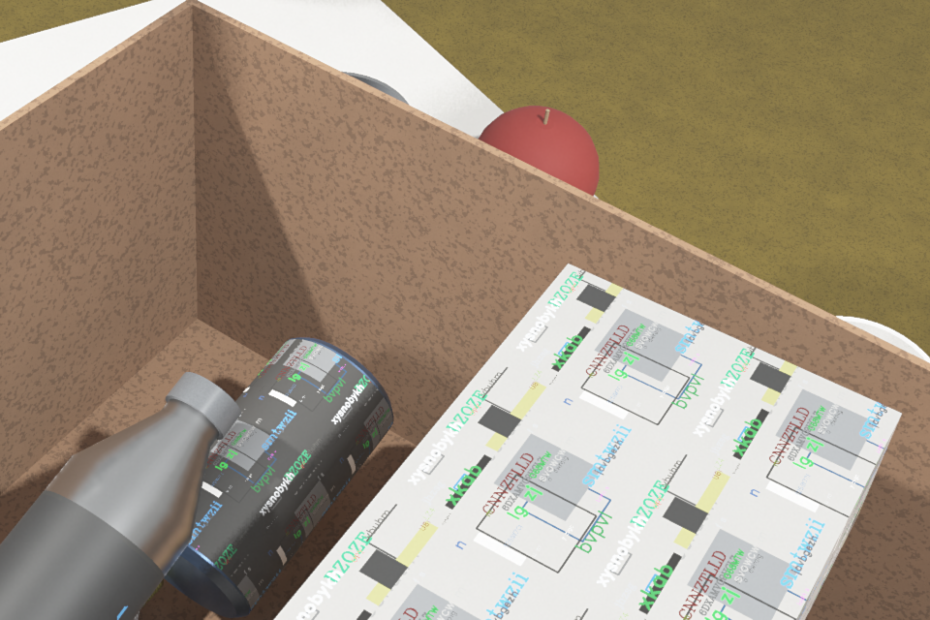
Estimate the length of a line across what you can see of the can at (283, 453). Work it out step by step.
Real size ~ 13.2 cm
Edge pixels: (179, 590), (355, 359)
Apparent size = sqrt((355 - 179)**2 + (590 - 359)**2) = 290 px
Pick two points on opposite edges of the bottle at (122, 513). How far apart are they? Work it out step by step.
Real size ~ 5.8 cm
Edge pixels: (64, 466), (177, 558)
Apparent size = sqrt((177 - 64)**2 + (558 - 466)**2) = 146 px
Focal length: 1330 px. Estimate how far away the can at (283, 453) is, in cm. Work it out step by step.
Distance from the camera = focal length * real size / apparent size = 1330 * 13.2 / 290 = 60.5 cm
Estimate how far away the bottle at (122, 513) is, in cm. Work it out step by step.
Distance from the camera = focal length * real size / apparent size = 1330 * 5.8 / 146 = 52.8 cm
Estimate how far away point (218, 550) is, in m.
0.572
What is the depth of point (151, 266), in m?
0.706
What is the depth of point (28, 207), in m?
0.589
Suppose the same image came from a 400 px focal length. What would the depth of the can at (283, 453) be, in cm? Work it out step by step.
Distance from the camera = focal length * real size / apparent size = 400 * 13.2 / 290 = 18.2 cm
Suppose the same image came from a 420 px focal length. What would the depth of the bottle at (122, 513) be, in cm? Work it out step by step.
Distance from the camera = focal length * real size / apparent size = 420 * 5.8 / 146 = 16.7 cm
